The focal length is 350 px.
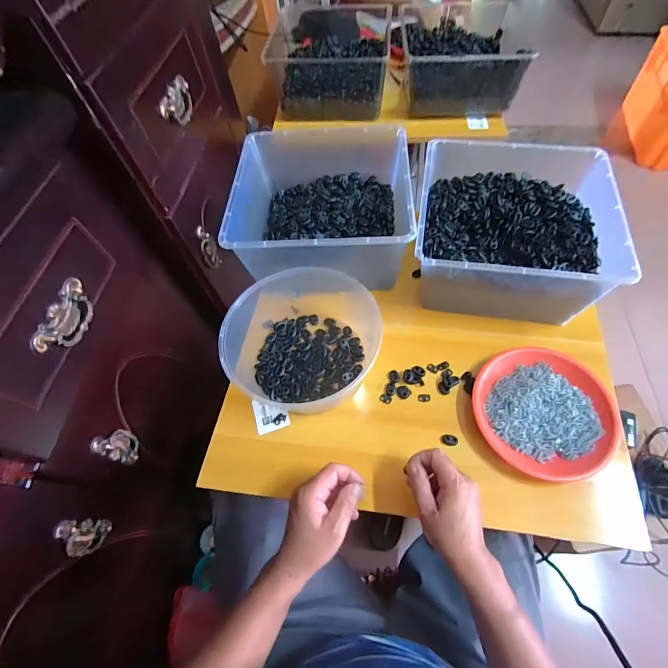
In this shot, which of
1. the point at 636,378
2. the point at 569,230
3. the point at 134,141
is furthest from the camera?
the point at 636,378

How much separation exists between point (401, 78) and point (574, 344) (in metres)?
0.953

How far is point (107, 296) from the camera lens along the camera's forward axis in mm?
483

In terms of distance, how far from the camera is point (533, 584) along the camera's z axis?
0.476 meters

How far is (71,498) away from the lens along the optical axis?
436mm

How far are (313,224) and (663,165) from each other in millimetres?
1805

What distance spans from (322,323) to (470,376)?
26.1 centimetres

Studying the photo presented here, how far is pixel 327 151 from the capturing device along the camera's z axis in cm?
72.1

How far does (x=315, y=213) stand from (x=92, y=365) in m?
0.451

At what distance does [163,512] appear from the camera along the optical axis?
639 mm

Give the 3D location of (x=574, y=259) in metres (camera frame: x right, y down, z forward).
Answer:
(0.376, -0.115, 0.524)

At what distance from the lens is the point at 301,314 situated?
0.626m

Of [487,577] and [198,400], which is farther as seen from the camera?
[198,400]

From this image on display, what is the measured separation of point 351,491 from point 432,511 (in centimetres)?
9.4

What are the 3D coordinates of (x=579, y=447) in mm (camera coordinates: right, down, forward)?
(341, 158, 451)

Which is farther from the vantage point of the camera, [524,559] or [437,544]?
[524,559]

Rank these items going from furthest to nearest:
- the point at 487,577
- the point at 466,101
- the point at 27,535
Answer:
1. the point at 466,101
2. the point at 27,535
3. the point at 487,577

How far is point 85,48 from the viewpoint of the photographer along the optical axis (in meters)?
0.396

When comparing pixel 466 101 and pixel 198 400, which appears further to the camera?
pixel 466 101

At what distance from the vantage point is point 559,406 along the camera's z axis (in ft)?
1.559

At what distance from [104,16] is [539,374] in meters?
0.700

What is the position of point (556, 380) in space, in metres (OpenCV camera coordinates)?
(0.333, 0.070, 0.493)

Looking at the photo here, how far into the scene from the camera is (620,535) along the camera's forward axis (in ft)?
1.357
